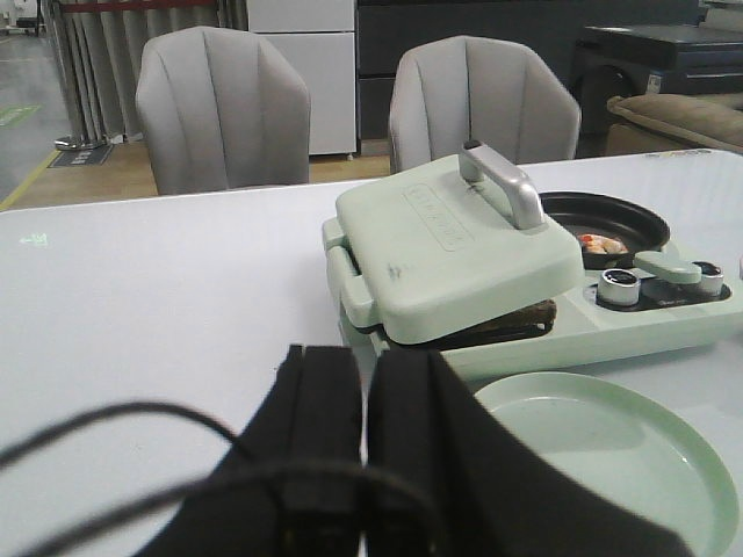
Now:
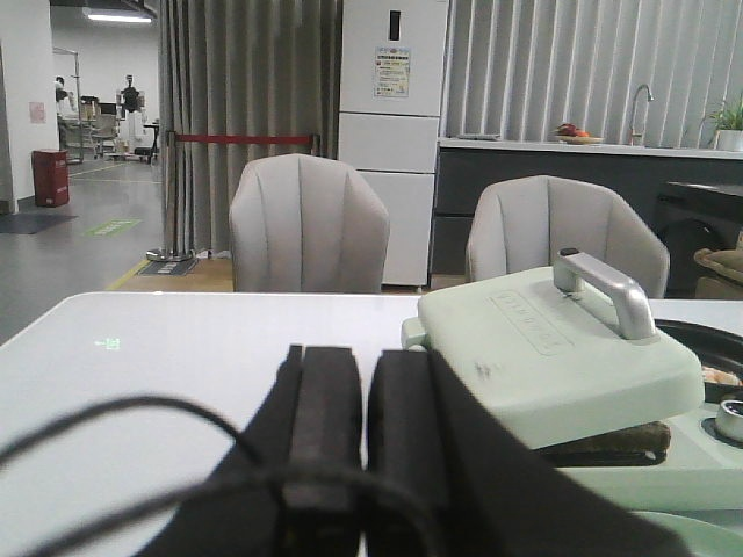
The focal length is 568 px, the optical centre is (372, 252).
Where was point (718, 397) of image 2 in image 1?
[602, 264]
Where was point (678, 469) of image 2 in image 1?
[564, 336]
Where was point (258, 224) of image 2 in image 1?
[169, 110]
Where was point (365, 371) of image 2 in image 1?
[293, 269]
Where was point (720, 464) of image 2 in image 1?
[597, 327]
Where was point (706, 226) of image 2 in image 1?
[619, 72]
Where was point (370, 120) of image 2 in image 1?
out of view
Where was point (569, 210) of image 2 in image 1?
[487, 72]
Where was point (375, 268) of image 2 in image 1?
[300, 146]
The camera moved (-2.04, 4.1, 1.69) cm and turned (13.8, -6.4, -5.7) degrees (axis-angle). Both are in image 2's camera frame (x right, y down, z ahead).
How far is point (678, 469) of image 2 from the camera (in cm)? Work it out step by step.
Match in image 1: (564, 336)
Lens distortion: small
With the camera's turn undone = (564, 336) rotated by (-13.8, 6.4, 5.7) degrees = (638, 517)
Disparity in y = 517 - 469 = 48 px
Pixels from centre = 517 - 252 = 265 px
Depth = (focal length * move down - pixels from centre * move ahead) / disparity = (568 * 4.1 - 265 * 1.69) / 48 = (2328.8 - 447.85) / 48 = 1880.95 / 48 = 39.2 cm
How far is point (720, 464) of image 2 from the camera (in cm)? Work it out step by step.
Match in image 1: (597, 327)
Lens distortion: small
With the camera's turn undone = (597, 327) rotated by (-13.8, 6.4, 5.7) degrees = (677, 511)
Disparity in y = 511 - 464 = 47 px
Pixels from centre = 511 - 252 = 259 px
Depth = (focal length * move down - pixels from centre * move ahead) / disparity = (568 * 4.1 - 259 * 1.69) / 47 = (2328.8 - 437.71) / 47 = 1891.09 / 47 = 40.2 cm
